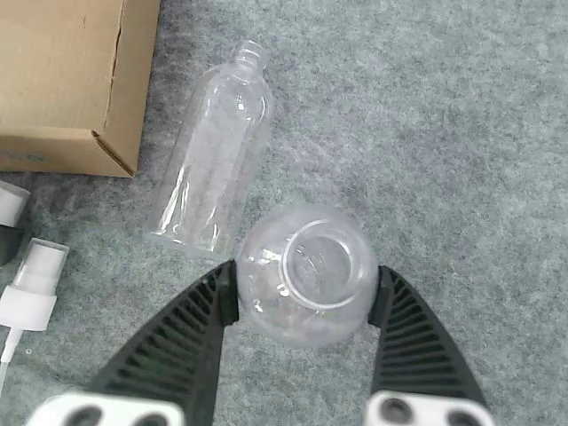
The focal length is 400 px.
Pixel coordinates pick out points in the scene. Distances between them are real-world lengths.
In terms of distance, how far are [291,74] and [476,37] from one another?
117 millimetres

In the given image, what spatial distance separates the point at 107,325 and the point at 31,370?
4.2 centimetres

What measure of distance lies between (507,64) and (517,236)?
0.106 meters

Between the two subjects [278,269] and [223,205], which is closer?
[278,269]

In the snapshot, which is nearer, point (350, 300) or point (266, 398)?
point (350, 300)

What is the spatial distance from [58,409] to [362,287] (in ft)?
0.277

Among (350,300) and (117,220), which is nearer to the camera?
(350,300)

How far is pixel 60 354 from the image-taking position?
0.201 metres

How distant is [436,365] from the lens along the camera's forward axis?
3.53 inches

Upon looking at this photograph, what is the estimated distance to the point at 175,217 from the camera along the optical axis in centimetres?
19.6

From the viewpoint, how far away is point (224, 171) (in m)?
0.202

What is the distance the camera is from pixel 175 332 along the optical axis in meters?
0.099

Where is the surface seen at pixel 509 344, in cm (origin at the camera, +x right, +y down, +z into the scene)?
(11.4, 6.8, 21.0)

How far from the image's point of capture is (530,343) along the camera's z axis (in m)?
0.211

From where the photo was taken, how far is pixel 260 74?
8.94 inches

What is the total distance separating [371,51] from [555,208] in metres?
0.140

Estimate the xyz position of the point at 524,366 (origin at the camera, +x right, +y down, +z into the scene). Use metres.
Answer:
(0.120, 0.079, 0.208)

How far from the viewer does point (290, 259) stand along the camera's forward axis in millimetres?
123

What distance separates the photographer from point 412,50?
244 mm

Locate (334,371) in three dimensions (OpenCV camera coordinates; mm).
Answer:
(21, 80, 204)

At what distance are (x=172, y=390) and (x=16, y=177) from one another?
7.61 inches
